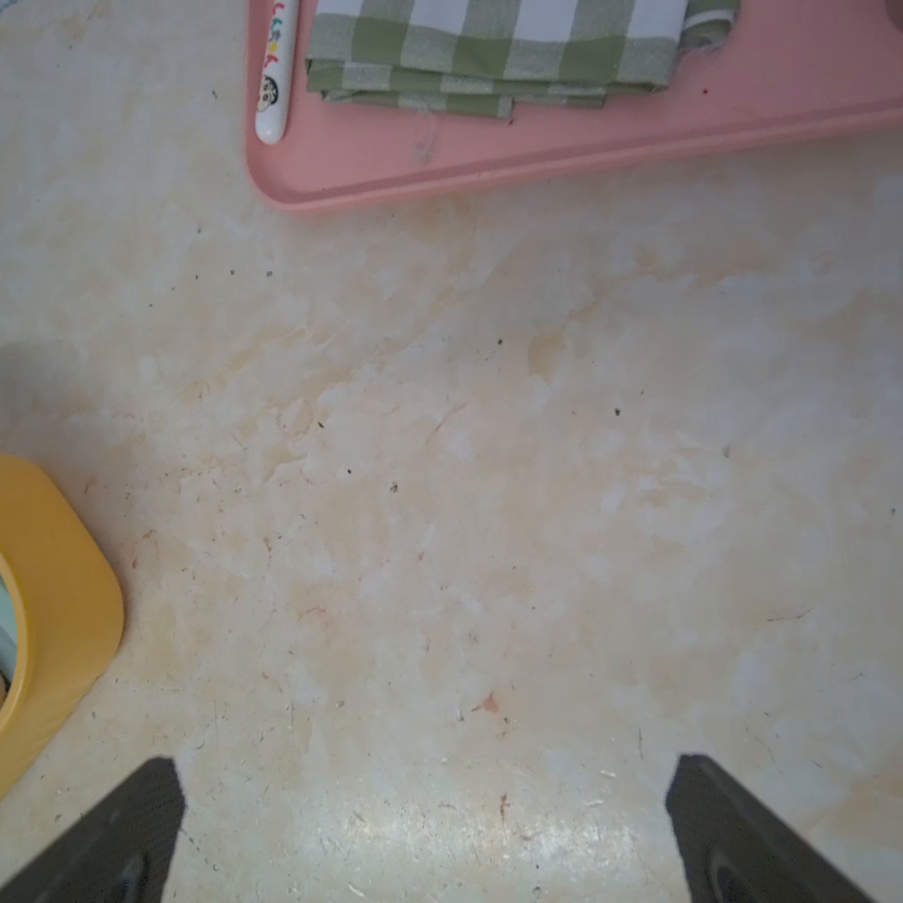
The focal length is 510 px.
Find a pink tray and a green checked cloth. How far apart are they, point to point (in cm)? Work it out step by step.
Pink tray: at (819, 70), depth ≈ 19.4 cm
Green checked cloth: at (422, 54), depth ≈ 22.6 cm
Difference across the image ≈ 15.5 cm
Depth difference = 22.6 − 19.4 = 3.2 cm
Straight-line distance = √(difference across the image² + depth difference²) = √(15.5² + 3.2²) = 15.8 cm
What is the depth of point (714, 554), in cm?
20.4
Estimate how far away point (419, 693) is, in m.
0.238
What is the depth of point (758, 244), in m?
0.202
